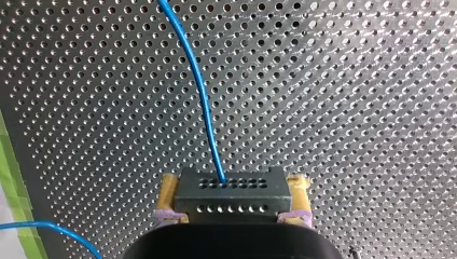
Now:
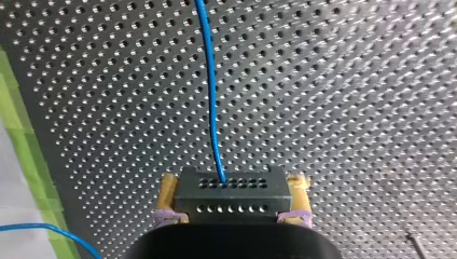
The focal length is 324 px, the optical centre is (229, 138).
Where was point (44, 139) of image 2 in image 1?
[17, 141]
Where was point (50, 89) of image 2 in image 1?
[24, 96]
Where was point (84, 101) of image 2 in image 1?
[54, 109]
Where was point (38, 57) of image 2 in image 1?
[15, 67]
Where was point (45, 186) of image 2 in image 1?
[17, 184]
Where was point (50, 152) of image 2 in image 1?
[22, 154]
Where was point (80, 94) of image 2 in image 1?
[51, 102]
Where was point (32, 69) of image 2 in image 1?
[10, 77]
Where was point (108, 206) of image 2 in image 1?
[74, 207]
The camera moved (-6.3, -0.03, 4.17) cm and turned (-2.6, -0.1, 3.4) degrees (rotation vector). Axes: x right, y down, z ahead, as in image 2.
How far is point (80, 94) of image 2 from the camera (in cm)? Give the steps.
In image 1: (51, 102)
Lens distortion: small
Without the rotation = (51, 102) rotated by (2.6, 0.1, -3.4) degrees = (49, 98)
Shift in x = 49 - 80 = -31 px
Pixels from centre = 49 - 229 = -180 px
Depth = (focal length × move right - pixels from centre × move ahead) / shift = (324 × (-6.3) - (-180) × 4.17) / (-31) = (-2041.2 - (-750.6)) / (-31) = -1290.6 / (-31) = 41.6 cm
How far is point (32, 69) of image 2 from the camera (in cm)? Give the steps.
In image 1: (10, 77)
Lens distortion: small
Without the rotation = (10, 77) rotated by (2.6, 0.1, -3.4) degrees = (5, 75)
Shift in x = 5 - 32 = -27 px
Pixels from centre = 5 - 229 = -224 px
Depth = (focal length × move right - pixels from centre × move ahead) / shift = (324 × (-6.3) - (-224) × 4.17) / (-27) = (-2041.2 - (-934.08)) / (-27) = -1107.12 / (-27) = 41.0 cm
